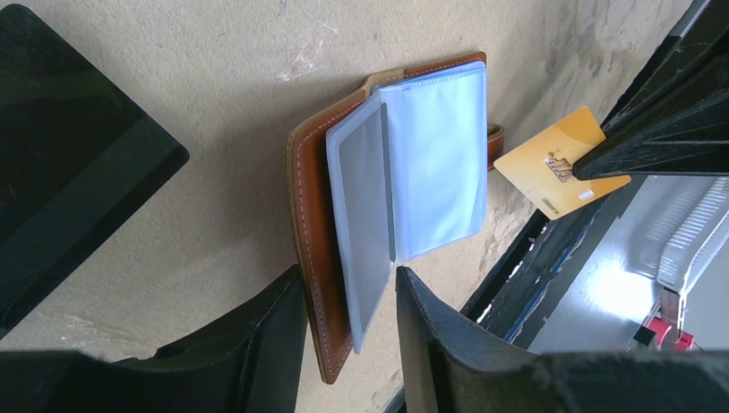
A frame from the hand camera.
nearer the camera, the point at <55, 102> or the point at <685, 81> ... The point at <55, 102>
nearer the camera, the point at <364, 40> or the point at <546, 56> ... The point at <364, 40>
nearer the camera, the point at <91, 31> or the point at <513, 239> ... The point at <91, 31>
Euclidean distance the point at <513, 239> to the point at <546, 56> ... 137mm
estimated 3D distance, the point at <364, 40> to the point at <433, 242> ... 110mm
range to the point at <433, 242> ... 214mm
